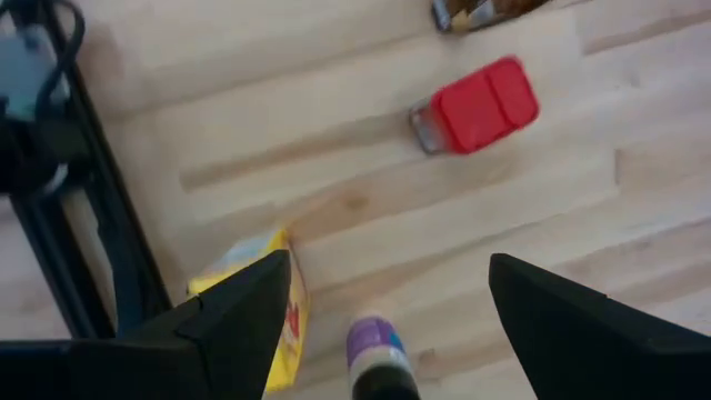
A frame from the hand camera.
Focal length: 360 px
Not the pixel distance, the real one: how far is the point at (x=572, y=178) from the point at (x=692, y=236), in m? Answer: 0.140
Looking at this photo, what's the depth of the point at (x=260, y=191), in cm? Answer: 30.5
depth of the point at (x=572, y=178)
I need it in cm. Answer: 32.6
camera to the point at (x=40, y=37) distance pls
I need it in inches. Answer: 10.2
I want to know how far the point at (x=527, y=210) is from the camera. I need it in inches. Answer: 12.9
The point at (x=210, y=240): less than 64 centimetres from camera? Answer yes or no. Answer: yes
